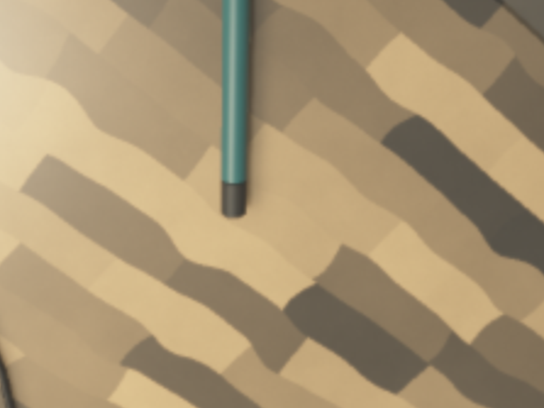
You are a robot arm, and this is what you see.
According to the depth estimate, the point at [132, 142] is 325 mm from the camera.
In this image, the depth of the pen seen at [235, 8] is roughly 301 mm.
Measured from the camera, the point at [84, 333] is 351 mm away.
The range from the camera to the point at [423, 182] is 340 mm.
